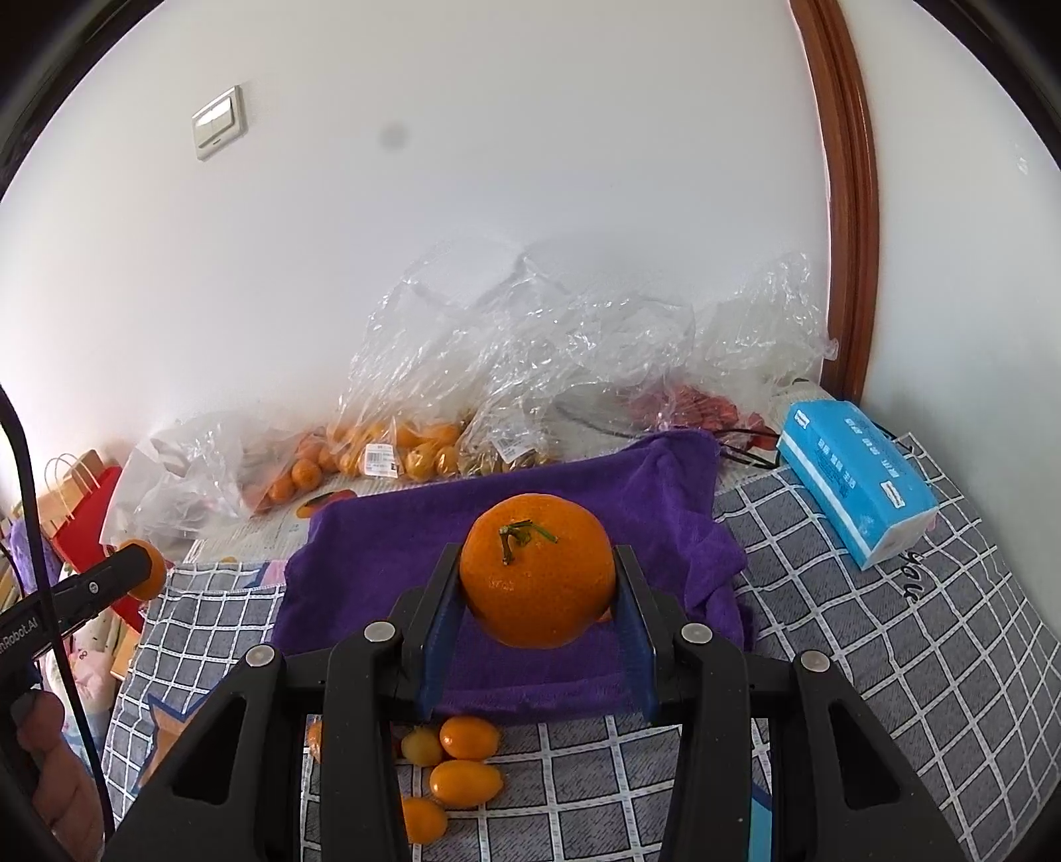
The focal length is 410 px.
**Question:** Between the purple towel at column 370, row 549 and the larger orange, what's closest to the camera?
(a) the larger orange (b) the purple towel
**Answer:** (a)

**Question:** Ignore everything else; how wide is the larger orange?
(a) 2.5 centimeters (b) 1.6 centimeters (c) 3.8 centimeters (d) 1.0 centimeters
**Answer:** (c)

